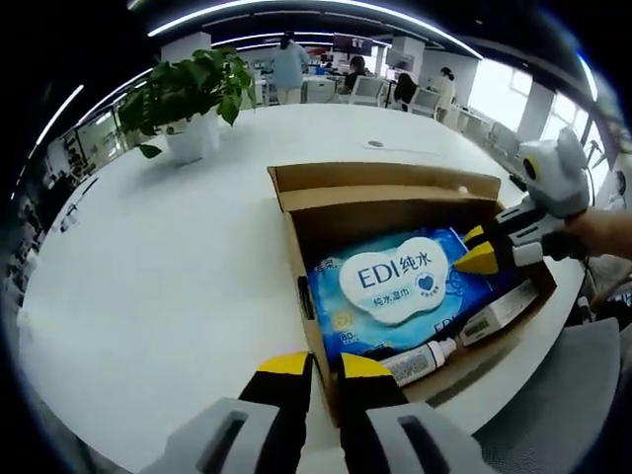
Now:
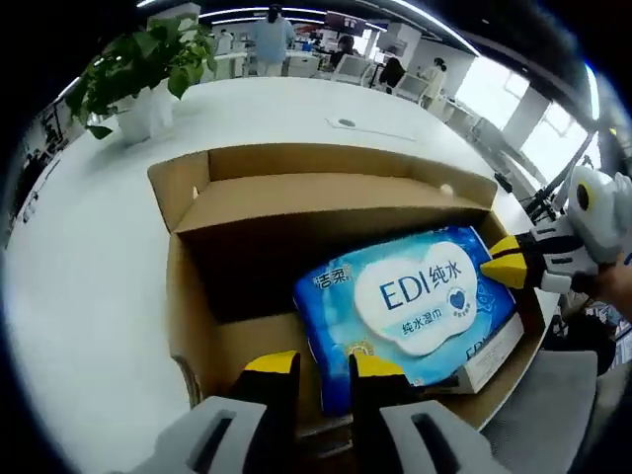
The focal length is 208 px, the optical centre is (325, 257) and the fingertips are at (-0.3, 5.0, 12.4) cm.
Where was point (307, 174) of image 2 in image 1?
[347, 186]
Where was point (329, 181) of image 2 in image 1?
[363, 190]
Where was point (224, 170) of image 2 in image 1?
[287, 183]
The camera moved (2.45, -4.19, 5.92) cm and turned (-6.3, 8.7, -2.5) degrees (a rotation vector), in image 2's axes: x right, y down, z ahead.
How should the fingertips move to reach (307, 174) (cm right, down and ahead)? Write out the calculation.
Same point in image 1: (347, 186)
Lens distortion: too large to triangulate
Estimated depth ≈ 23.2 cm
Right of the camera ≈ -2.1 cm
Down from the camera ≈ -9.9 cm
From the fingertips = (right, down, depth) - fingertips = (-2.1, -9.9, 23.2) - (-0.3, 5.0, 12.4) = (-1.8, -14.9, 10.8) cm
Between the fingers? no
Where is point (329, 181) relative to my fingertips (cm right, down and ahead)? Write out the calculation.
Same point in image 1: (363, 190)
Lens distortion: too large to triangulate
Estimated depth ≈ 20.0 cm
Right of the camera ≈ 0.4 cm
Down from the camera ≈ -7.7 cm
From the fingertips = (right, down, depth) - fingertips = (0.4, -7.7, 20.0) - (-0.3, 5.0, 12.4) = (0.7, -12.7, 7.6) cm
Between the fingers? no
